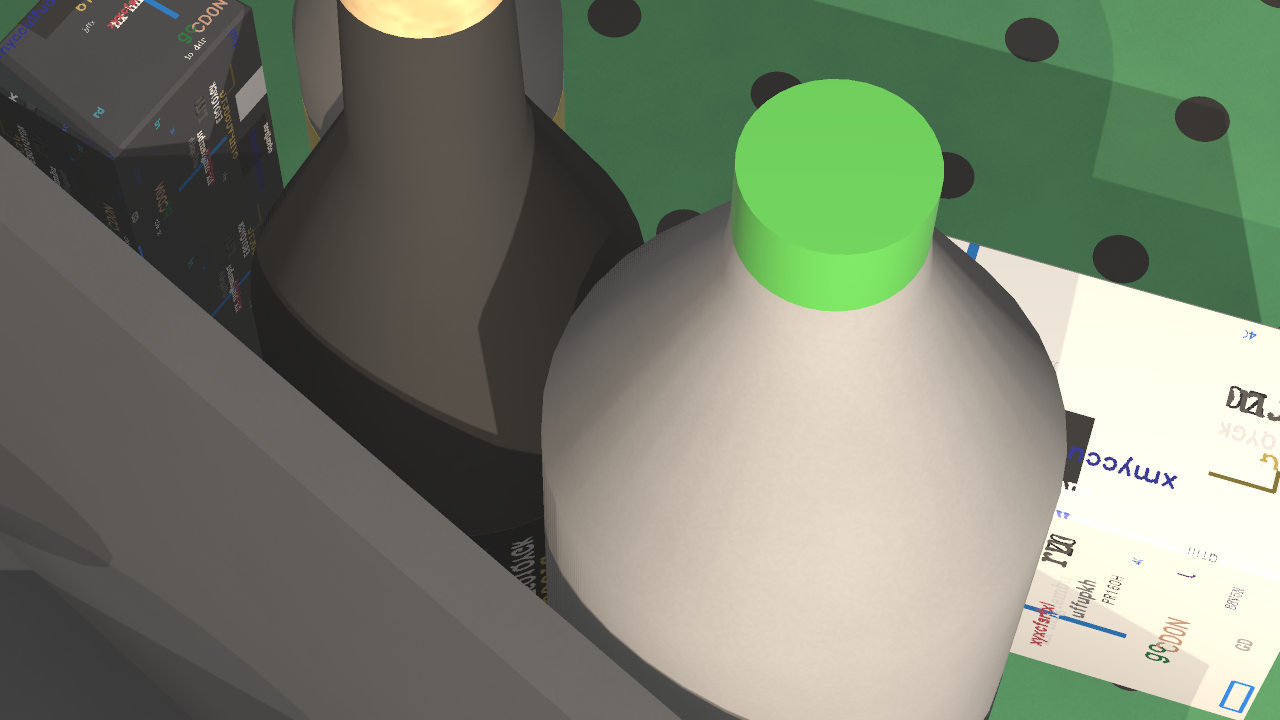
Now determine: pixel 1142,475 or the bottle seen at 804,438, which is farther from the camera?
pixel 1142,475

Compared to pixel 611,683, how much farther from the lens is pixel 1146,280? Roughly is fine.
296mm

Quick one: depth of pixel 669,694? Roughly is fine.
480mm

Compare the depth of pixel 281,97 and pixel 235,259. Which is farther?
pixel 281,97

